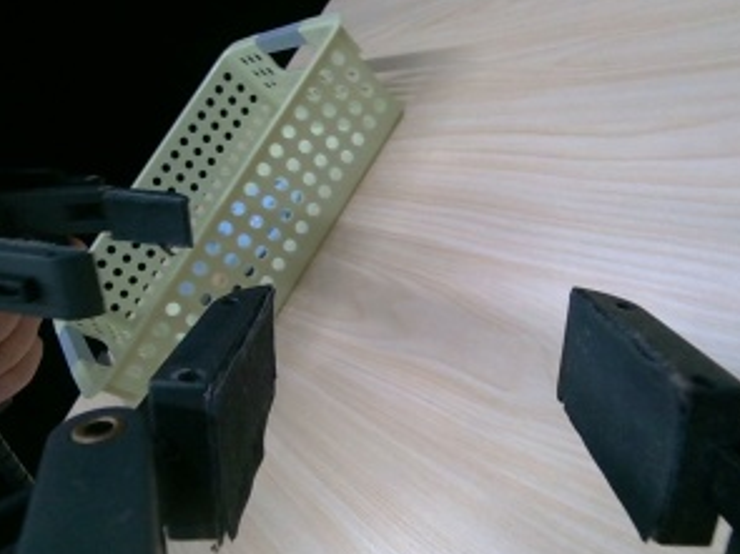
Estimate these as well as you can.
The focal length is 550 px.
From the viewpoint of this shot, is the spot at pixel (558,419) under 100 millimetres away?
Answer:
No
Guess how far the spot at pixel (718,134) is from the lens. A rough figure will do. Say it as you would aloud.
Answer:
Two hundred twenty-nine millimetres
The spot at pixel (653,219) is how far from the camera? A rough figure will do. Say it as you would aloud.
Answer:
Two hundred thirty millimetres
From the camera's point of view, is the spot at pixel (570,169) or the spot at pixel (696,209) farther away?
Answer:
The spot at pixel (570,169)
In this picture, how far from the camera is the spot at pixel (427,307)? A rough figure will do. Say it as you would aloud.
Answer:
Two hundred ninety-three millimetres
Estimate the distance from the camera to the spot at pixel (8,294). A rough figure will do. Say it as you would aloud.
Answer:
One hundred seventy-five millimetres
